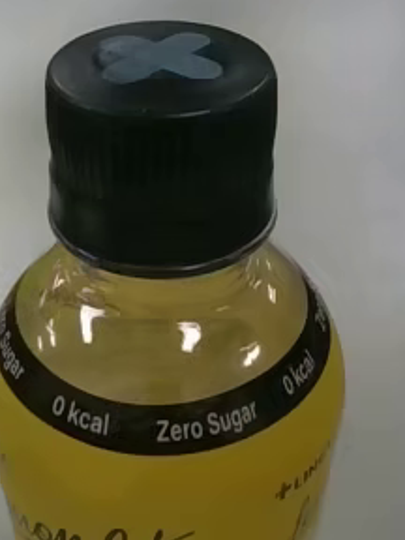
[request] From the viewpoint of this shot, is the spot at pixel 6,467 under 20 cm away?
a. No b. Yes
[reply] b
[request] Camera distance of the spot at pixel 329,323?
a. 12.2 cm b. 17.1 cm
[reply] a
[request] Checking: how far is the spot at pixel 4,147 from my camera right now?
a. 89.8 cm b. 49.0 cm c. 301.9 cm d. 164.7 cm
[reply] b
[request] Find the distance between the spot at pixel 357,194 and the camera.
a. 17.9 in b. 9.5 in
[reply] a
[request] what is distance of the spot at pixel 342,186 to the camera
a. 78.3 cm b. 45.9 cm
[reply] b
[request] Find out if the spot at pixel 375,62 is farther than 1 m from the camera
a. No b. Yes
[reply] a
